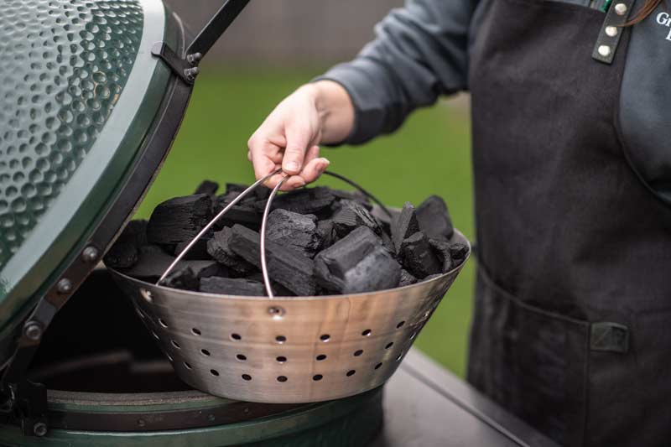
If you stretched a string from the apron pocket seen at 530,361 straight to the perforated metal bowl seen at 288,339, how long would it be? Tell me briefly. Approximately 54.8cm.
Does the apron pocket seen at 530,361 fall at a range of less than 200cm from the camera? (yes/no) yes
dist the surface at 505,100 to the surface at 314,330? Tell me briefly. Best guess: 51.6cm.
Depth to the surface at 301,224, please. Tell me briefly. The camera is 106.9cm from the surface at 301,224.
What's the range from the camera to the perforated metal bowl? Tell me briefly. Roughly 96.4cm.
